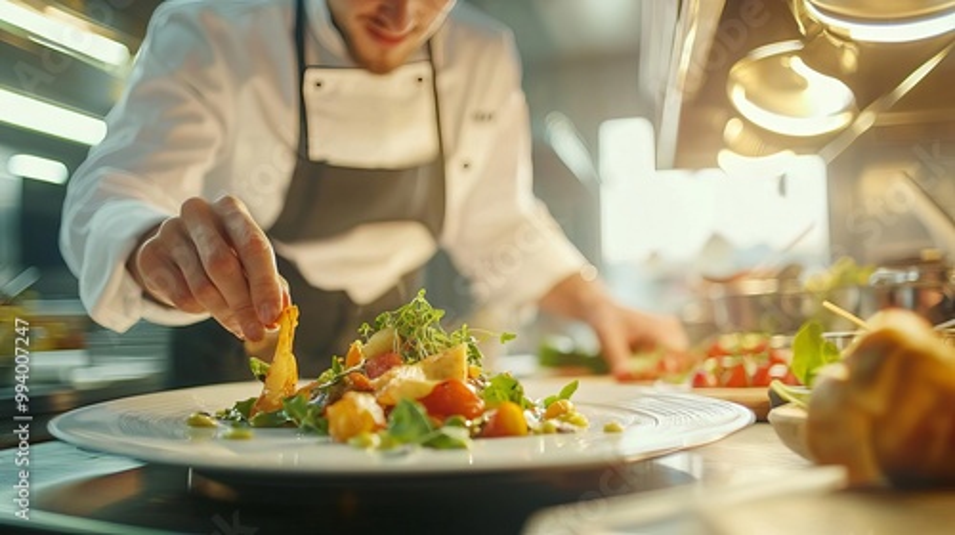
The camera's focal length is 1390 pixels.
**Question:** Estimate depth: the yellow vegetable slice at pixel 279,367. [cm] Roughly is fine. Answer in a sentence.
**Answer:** The distance from the camera to the yellow vegetable slice at pixel 279,367 is 69cm.

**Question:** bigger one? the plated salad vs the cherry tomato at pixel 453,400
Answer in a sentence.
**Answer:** Between the cherry tomato at pixel 453,400 and the plated salad, the bigger item is the plated salad.

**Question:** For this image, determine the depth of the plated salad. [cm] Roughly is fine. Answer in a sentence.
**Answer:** The z-distance from the camera to the plated salad is 62cm.

